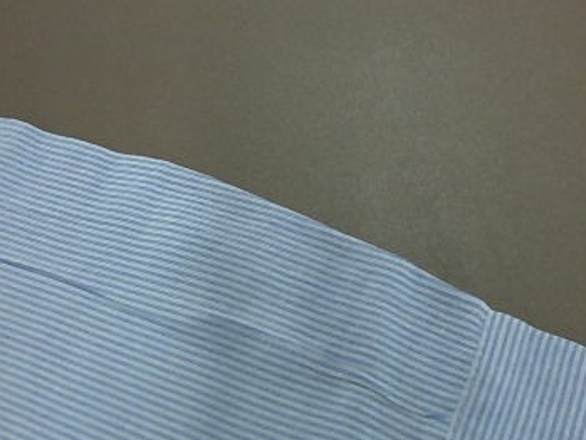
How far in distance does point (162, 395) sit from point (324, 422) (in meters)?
0.050

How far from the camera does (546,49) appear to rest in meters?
0.277

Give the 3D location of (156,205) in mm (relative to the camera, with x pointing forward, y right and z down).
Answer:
(267, -46, -5)

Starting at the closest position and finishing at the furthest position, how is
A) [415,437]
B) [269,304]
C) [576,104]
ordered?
[415,437]
[269,304]
[576,104]

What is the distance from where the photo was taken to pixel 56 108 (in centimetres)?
29.2

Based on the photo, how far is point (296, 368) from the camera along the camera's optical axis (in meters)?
0.234

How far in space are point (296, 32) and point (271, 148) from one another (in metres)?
0.052

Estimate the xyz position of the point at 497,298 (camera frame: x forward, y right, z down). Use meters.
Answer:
(0.235, 0.063, 0.024)

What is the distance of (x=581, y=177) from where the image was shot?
25.0 cm

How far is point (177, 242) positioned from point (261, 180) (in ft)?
0.116

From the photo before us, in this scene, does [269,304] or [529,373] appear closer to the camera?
[529,373]

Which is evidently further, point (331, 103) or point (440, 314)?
point (331, 103)

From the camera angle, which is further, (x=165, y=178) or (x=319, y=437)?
(x=165, y=178)

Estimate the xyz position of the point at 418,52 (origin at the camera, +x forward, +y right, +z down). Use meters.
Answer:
(0.283, 0.046, -0.061)

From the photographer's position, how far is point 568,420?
0.215 m

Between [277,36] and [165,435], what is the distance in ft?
0.499

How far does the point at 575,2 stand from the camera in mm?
285

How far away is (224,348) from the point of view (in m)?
0.239

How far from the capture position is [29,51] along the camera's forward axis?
1.009ft

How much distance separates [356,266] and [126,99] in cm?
10.9

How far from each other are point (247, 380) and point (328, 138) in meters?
0.089

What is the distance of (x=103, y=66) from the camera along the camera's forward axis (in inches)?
11.78

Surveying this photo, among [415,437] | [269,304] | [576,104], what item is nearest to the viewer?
[415,437]
